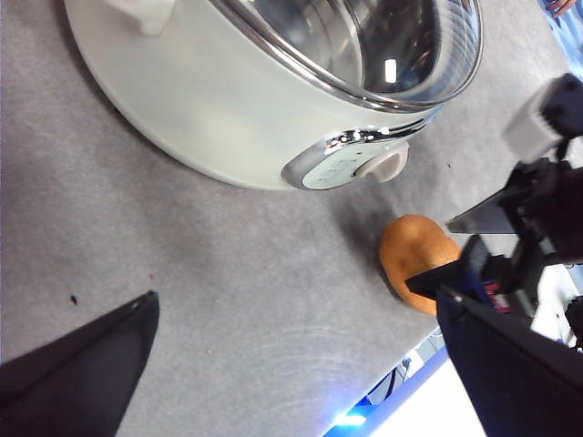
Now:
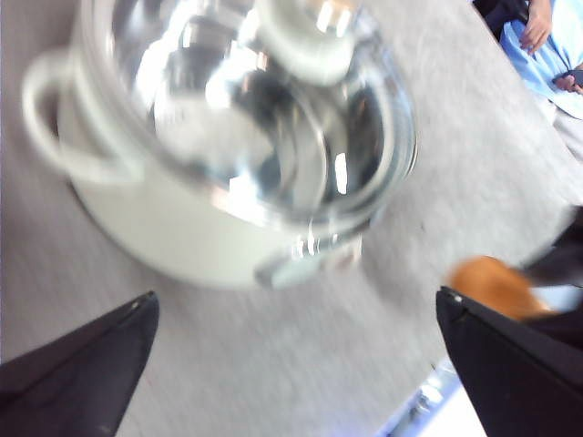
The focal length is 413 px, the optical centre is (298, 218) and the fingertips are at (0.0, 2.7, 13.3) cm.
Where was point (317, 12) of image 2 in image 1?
out of view
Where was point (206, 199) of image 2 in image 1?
[249, 35]
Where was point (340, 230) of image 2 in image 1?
[391, 123]
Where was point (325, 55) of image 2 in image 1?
out of view
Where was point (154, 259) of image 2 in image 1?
[171, 147]
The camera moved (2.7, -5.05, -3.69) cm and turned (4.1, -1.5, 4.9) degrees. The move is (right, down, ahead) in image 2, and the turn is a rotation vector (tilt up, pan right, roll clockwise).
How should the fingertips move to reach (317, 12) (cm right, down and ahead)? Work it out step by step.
In image 1: out of view, so can't triangulate
Estimated depth ≈ 22.6 cm
Right of the camera = (x - centre x) × depth / focal length = (317 - 298) × 22.6 / 413 = 1.0 cm
Down from the camera = (y - centre y) × depth / focal length = (12 - 218) × 22.6 / 413 = -11.3 cm
Offset = (right, down, depth) - fingertips = (1.0, -11.3, 22.6) - (0.0, 2.7, 13.3) = (1.0, -14.0, 9.3) cm
Is that point where the fingertips would close? no
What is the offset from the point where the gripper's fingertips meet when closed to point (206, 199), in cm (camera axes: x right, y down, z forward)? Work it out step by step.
In image 1: (249, 35)
Lens distortion: small
Without the rotation = (249, 35) rotated by (-4.1, 1.5, -4.9) degrees = (247, 74)
Parallax in y = 74 - 199 = -125 px
Pixels from centre = 74 - 218 = -144 px
Depth = (focal length × move down - pixels from centre × move ahead) / parallax = (413 × (-5.05) - (-144) × (-3.69)) / (-125) = (-2085.65 - 531.36) / (-125) = -2617.01 / (-125) = 20.9 cm
Right of the camera = (x - centre x) × depth / focal length = (206 - 298) × 20.9 / 413 = -4.7 cm
Down from the camera = (y - centre y) × depth / focal length = (199 - 218) × 20.9 / 413 = -1.0 cm
Offset = (right, down, depth) - fingertips = (-4.7, -1.0, 20.9) - (0.0, 2.7, 13.3) = (-4.7, -3.7, 7.6) cm
Is that point where the fingertips would close? no
